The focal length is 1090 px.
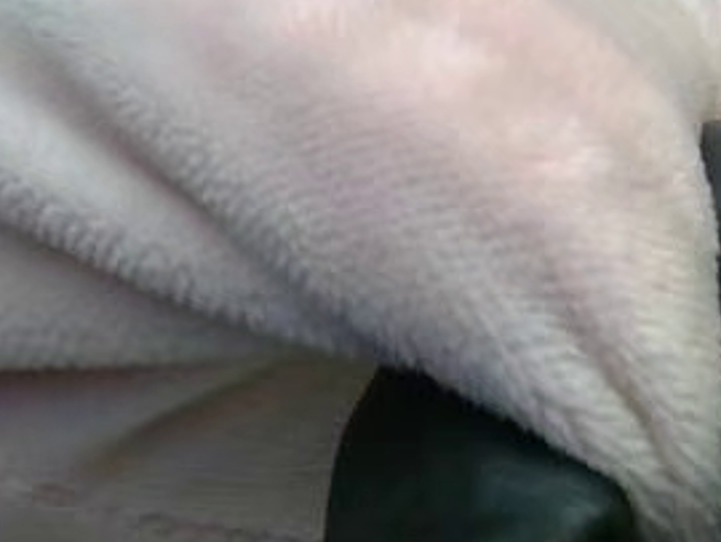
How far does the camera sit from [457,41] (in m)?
0.064

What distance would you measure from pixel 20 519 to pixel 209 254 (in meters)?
0.039

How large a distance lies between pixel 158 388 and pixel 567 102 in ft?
0.119

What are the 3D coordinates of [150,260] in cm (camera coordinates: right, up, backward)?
(-1.2, 0.1, -6.6)

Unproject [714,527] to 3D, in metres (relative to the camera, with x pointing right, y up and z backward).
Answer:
(0.019, -0.014, -0.056)

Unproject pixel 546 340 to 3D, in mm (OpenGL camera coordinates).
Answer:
(10, -3, -56)

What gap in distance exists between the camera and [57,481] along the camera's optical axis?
8.8cm

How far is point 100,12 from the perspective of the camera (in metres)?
0.070

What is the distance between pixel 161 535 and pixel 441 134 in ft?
0.156

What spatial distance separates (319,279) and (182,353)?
15mm

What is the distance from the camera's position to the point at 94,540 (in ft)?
0.302

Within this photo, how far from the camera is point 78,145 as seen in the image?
0.068 meters

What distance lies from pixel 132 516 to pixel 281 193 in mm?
40

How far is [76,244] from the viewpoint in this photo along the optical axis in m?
0.068

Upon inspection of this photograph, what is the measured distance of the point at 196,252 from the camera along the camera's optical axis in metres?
0.065

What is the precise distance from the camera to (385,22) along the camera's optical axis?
6.5 centimetres

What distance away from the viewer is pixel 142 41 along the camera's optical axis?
0.068m
